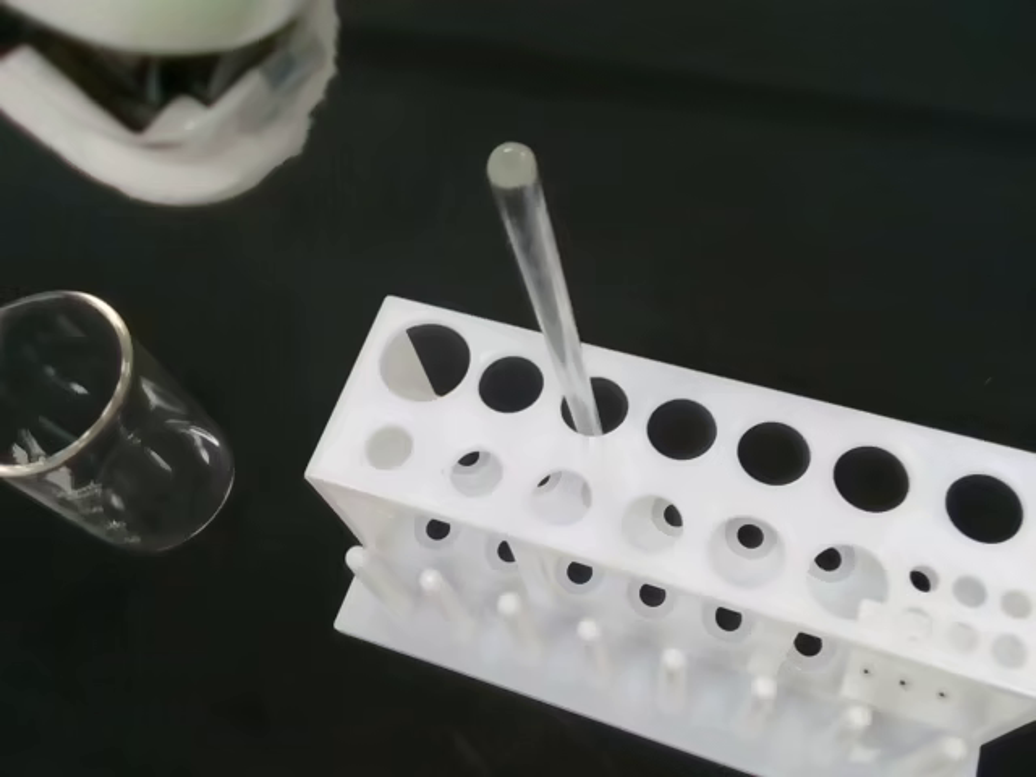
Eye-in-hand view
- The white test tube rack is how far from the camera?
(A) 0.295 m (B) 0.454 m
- A
